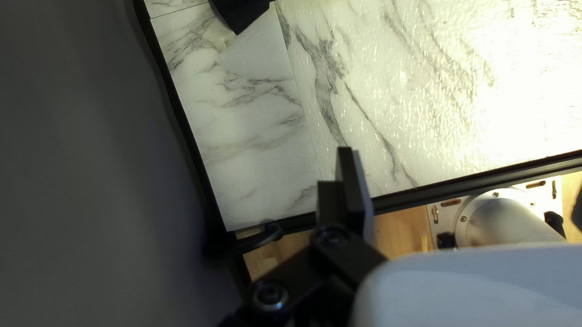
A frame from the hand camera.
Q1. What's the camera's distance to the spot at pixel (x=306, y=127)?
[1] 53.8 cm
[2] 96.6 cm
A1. 1

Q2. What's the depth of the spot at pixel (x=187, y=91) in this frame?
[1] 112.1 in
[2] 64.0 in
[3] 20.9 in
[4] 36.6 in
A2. 3

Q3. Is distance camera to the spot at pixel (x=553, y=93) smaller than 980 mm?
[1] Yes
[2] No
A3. 1

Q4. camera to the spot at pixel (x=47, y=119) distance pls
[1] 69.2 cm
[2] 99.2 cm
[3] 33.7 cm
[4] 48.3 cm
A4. 3

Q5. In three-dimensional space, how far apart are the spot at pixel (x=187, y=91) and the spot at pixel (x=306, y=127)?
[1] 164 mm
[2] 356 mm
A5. 1

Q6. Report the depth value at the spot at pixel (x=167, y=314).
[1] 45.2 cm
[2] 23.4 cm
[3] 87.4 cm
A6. 1

